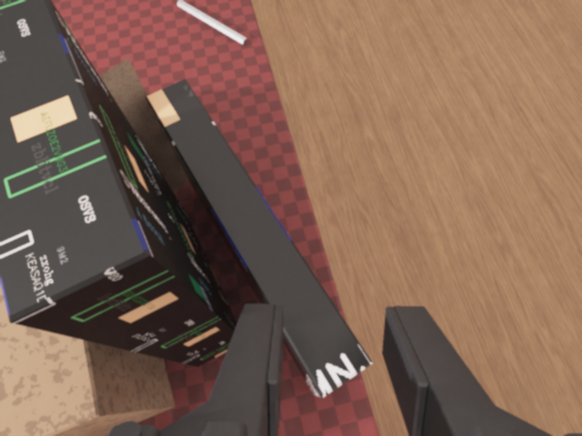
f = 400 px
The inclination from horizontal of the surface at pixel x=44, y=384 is 0 degrees.
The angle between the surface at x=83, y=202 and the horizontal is 0 degrees.
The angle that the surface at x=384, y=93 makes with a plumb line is 90 degrees.
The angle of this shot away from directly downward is 24 degrees.
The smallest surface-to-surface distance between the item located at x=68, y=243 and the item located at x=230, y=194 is 11mm.
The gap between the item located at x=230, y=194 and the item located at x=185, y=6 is 104mm.
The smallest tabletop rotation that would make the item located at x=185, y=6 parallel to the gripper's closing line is 37 degrees.
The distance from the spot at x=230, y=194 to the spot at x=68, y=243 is 75mm.
